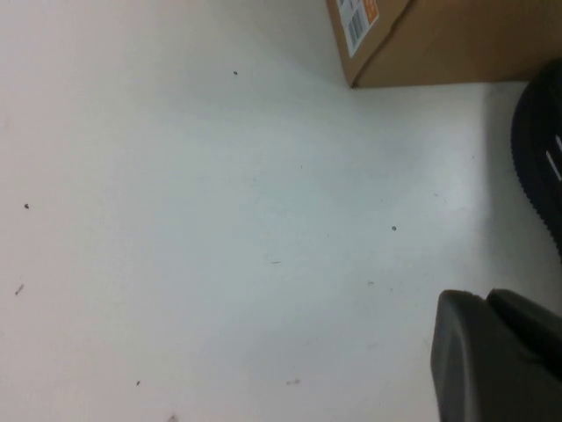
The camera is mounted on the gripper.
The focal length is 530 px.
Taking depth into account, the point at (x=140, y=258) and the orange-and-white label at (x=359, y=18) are 0.222 m apart.
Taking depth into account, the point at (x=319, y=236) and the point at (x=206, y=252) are 0.079 m apart.
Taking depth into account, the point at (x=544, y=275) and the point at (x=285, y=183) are 0.210 m apart.
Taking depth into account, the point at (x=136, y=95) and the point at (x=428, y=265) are 0.236 m apart.
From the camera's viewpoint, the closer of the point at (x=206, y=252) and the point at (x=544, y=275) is the point at (x=206, y=252).
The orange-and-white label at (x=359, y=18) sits 0.376 m from the camera.
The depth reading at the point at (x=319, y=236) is 0.368 m.
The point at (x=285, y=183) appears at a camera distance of 0.373 m.
